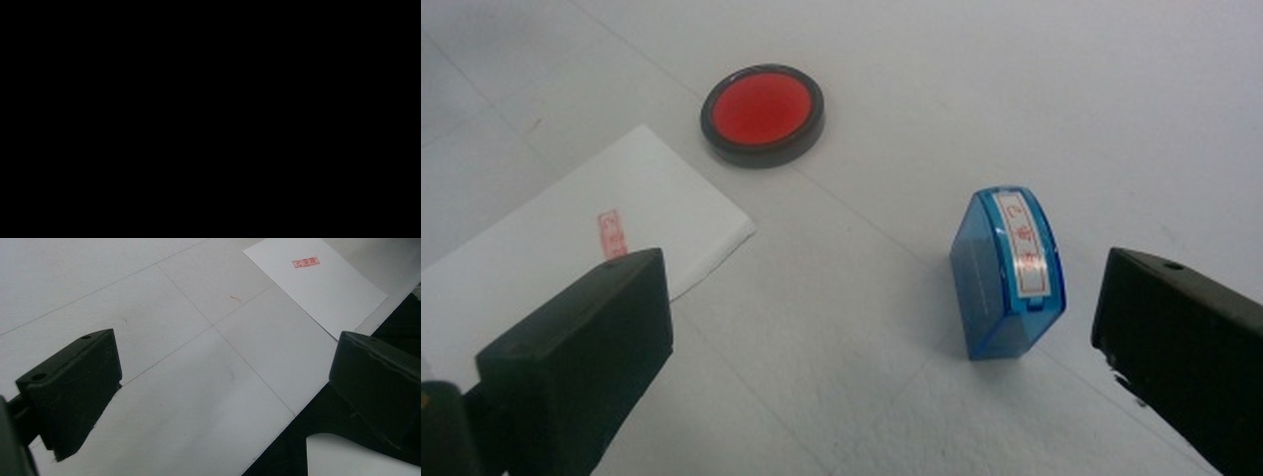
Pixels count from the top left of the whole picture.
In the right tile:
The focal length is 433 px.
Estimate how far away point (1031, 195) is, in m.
0.147
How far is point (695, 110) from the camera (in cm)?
26.0
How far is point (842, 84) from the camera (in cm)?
26.1
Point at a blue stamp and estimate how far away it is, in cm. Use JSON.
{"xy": [1012, 270], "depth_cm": 13.2}
